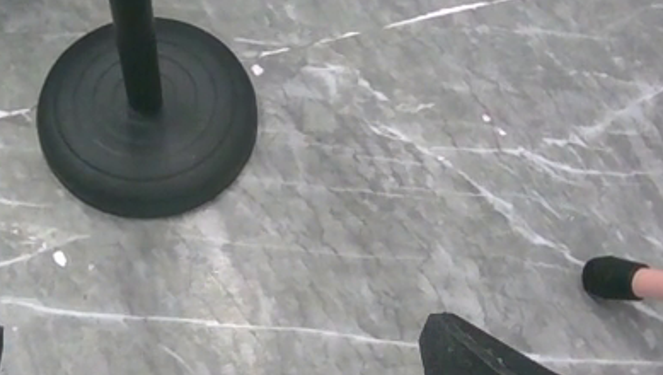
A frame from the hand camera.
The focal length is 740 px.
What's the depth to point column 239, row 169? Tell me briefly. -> Point column 239, row 169 appears at a camera distance of 36.3 centimetres.
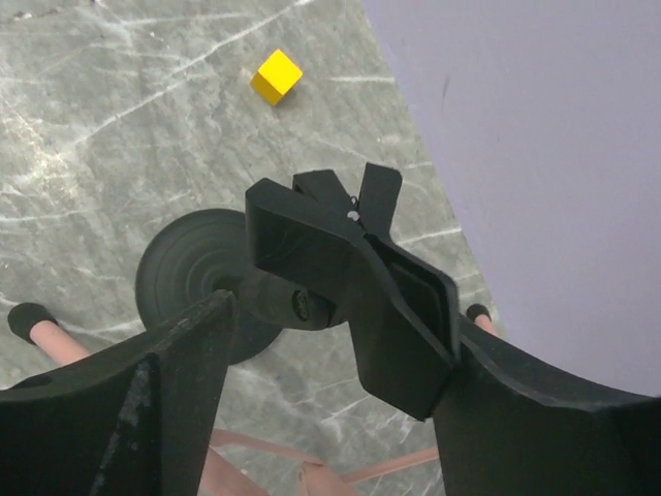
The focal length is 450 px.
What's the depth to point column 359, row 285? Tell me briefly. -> Point column 359, row 285 appears at a camera distance of 11.8 centimetres.
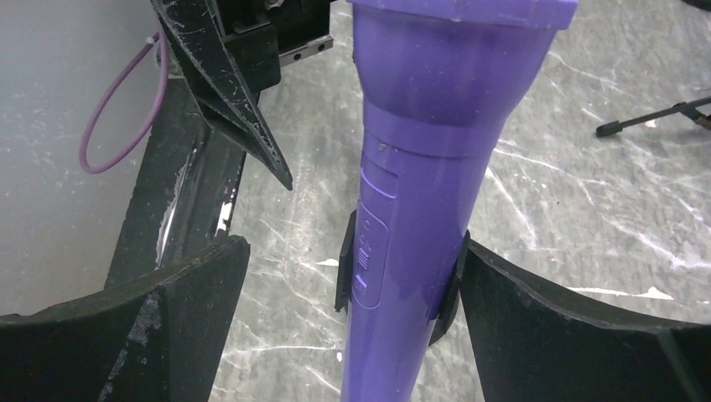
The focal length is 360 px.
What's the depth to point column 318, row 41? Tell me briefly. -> Point column 318, row 41 appears at a camera distance of 26.1 centimetres.
